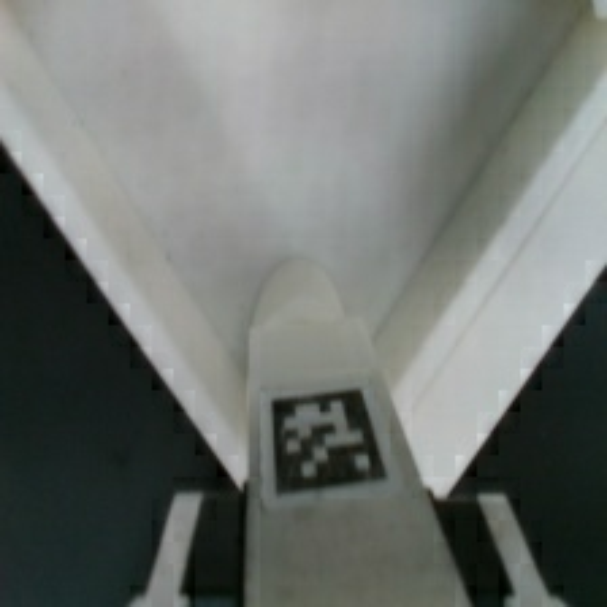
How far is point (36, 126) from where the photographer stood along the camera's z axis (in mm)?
112

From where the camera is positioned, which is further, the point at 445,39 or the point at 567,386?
the point at 567,386

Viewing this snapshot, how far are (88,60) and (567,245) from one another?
0.472ft

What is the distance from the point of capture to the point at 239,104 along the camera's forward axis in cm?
13.4

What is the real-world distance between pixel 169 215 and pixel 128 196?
0.042 ft

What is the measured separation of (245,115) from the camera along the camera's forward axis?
0.443 ft

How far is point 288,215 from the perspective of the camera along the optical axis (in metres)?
0.142

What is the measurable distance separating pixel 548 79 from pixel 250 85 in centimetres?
9.5

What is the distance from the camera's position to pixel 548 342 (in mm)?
128

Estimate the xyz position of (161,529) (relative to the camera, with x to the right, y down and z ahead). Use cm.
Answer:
(-5.4, 4.8, 15.9)

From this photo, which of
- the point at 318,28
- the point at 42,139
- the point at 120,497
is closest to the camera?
the point at 42,139

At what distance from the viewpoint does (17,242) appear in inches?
5.41

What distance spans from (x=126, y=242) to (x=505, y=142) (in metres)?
0.120

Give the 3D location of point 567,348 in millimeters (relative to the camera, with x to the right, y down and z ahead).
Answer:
(96, 10, 159)

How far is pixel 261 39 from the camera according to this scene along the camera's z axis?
0.131m

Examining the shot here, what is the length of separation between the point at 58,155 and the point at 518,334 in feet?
0.433

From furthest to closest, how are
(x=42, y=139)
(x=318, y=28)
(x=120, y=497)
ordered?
(x=120, y=497), (x=318, y=28), (x=42, y=139)

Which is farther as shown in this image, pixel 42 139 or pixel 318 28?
pixel 318 28

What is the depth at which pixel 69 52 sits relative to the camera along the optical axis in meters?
0.128

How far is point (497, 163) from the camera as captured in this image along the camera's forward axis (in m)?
0.139

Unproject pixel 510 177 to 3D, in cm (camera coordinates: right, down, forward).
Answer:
(6.1, -2.0, 12.9)

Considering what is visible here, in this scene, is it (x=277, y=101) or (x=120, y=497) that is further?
(x=120, y=497)

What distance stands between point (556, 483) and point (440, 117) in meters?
0.097
